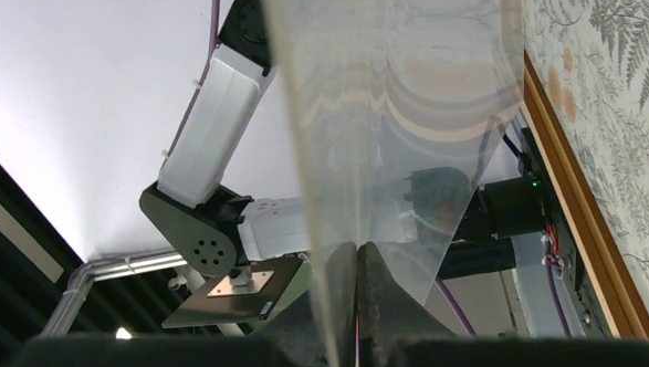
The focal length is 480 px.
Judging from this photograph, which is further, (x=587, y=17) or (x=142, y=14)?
(x=142, y=14)

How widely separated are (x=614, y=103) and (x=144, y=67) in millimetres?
694

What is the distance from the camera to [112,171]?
92.5 cm

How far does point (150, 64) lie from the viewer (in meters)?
0.777

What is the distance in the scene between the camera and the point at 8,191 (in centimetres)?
211.0

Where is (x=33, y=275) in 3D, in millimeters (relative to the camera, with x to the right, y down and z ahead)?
(-1309, 417, 2238)

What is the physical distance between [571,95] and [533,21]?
0.358 ft

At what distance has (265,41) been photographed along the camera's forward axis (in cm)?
45.0

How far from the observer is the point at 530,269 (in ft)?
2.379

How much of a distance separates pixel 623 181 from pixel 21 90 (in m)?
0.894

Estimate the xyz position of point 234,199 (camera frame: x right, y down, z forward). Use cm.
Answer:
(-10.4, 1.9, 56.9)

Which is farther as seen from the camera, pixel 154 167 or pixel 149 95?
pixel 154 167

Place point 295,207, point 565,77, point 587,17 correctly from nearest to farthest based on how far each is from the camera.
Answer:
point 587,17, point 565,77, point 295,207

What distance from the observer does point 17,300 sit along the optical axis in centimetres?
215.0

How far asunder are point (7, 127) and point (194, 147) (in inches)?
23.11

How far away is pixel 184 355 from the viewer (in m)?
0.034

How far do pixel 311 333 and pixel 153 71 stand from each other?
30.87 inches

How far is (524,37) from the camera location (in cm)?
48.5

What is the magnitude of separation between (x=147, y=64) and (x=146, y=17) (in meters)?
0.078

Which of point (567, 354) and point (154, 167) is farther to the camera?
point (154, 167)

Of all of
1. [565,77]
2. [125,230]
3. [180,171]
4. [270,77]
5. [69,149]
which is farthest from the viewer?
[125,230]

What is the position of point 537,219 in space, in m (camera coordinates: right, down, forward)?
(0.224, 0.038, 0.486)

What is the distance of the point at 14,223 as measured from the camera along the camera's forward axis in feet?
7.039
